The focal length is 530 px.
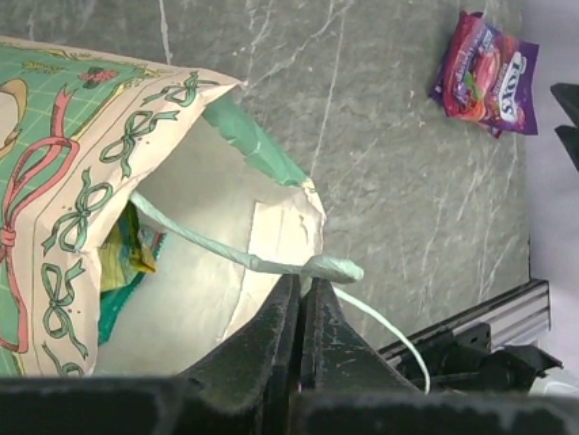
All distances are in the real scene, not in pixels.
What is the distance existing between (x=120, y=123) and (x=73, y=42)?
27.1 centimetres

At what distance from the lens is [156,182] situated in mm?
352

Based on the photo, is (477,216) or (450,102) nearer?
(450,102)

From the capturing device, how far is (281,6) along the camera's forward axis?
553 millimetres

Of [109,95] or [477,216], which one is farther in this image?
[477,216]

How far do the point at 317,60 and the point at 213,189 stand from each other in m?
0.296

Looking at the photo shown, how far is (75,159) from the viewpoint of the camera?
0.210 metres

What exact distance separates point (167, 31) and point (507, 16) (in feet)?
1.837

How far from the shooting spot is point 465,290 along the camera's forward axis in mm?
770

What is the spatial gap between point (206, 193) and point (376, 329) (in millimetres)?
389

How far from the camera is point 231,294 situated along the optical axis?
0.359 meters

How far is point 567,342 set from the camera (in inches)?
35.24

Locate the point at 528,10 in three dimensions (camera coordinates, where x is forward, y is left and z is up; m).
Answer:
(0.849, -0.395, 0.344)

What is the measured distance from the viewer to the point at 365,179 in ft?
2.086

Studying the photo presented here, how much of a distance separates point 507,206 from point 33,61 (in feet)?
2.413

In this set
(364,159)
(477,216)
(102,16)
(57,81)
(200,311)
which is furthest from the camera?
(477,216)

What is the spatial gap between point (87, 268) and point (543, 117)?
2.797ft

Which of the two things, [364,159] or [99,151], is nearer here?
[99,151]

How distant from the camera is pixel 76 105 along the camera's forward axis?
22.9 cm

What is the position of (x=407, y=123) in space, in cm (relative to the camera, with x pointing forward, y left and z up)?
(67.3, -15.2, 12.0)

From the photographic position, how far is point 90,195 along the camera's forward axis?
0.649ft

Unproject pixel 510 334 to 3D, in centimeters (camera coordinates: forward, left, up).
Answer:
(84.7, -36.5, -19.3)

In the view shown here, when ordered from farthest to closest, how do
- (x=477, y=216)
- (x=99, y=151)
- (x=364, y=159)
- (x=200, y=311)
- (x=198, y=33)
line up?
(x=477, y=216), (x=364, y=159), (x=198, y=33), (x=200, y=311), (x=99, y=151)
